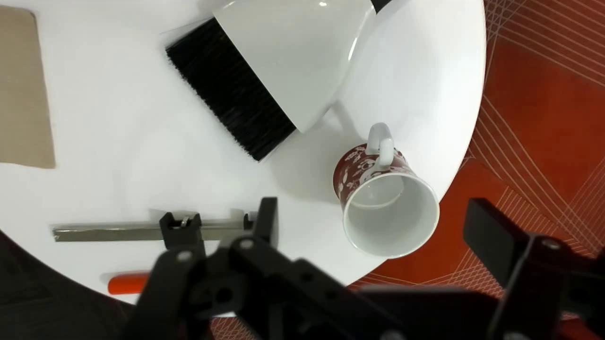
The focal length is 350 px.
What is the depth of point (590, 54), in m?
0.656
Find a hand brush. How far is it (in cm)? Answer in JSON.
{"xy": [261, 60], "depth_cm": 33.3}
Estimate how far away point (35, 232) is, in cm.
42.1
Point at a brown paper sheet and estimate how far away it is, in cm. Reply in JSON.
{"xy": [26, 136], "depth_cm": 37.2}
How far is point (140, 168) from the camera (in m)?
0.397
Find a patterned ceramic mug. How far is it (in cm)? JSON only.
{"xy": [389, 202], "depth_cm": 42.3}
